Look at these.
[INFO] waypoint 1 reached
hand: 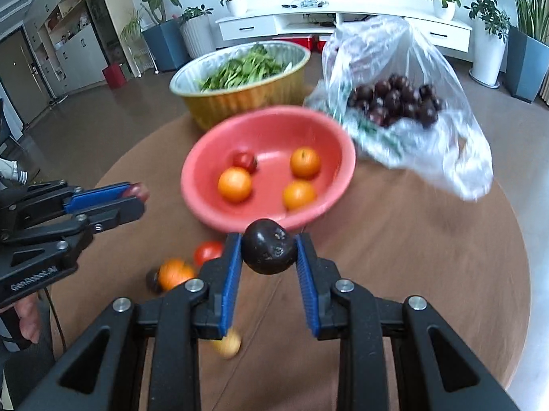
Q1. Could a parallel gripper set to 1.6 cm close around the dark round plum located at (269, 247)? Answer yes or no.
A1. no

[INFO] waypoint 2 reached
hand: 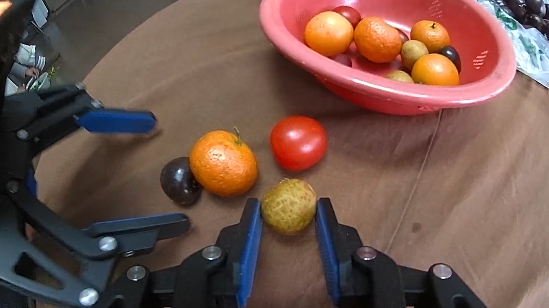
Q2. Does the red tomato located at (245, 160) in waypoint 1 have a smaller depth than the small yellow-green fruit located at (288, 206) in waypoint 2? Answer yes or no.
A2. no

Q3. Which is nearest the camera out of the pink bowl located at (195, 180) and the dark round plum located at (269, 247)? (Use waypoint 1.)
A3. the dark round plum

